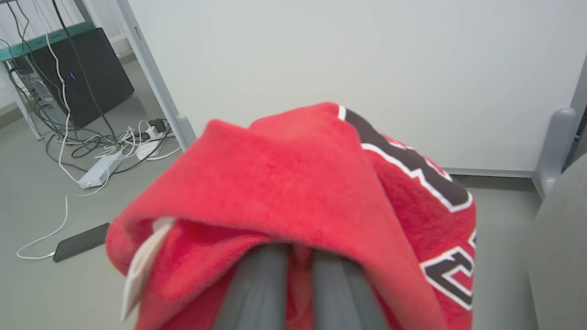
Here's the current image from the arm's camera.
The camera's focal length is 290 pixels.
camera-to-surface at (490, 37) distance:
489 mm
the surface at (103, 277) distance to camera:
753 mm
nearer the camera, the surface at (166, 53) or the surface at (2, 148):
The surface at (166, 53)
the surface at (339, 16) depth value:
553 mm
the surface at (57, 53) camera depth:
1495 mm
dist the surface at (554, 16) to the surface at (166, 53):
839 mm
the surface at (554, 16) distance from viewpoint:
437 mm
